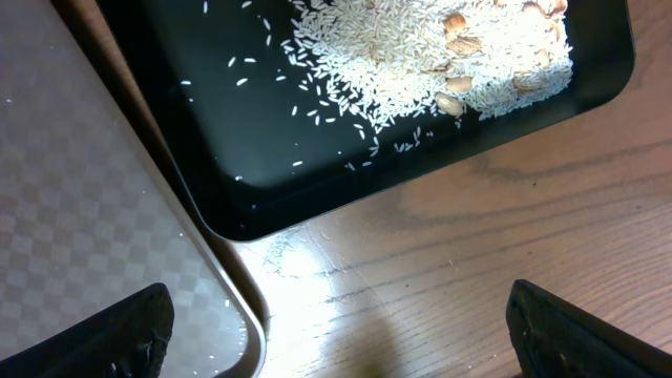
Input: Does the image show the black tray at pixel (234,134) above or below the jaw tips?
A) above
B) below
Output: A)
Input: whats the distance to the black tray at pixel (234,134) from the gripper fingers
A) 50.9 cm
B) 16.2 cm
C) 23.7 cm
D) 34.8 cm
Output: B)
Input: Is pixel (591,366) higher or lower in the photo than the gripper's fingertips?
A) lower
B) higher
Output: A)
